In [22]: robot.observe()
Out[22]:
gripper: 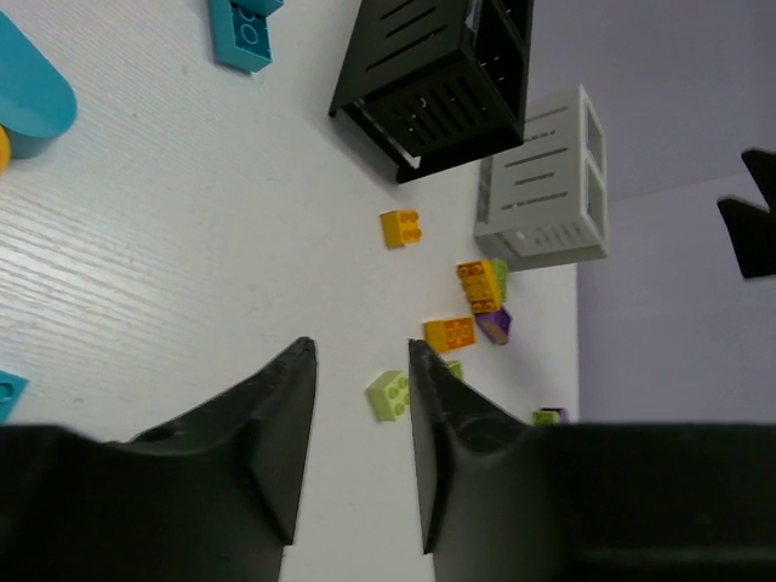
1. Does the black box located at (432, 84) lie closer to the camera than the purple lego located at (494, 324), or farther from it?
closer
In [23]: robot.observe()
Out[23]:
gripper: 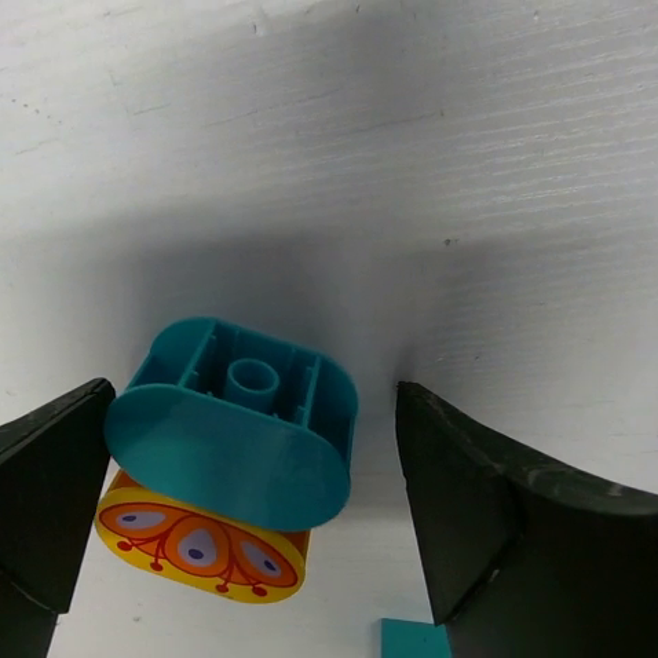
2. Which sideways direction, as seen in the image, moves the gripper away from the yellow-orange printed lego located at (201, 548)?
right
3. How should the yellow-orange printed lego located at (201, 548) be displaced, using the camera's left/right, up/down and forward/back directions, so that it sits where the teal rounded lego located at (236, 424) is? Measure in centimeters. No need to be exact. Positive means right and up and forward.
[1, 4, -3]
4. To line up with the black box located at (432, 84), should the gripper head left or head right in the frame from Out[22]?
right
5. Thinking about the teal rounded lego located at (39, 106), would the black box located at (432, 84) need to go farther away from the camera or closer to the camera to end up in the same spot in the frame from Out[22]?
closer
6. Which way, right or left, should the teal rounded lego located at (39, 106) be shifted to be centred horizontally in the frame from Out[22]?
right
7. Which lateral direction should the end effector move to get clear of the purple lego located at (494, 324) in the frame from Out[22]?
left
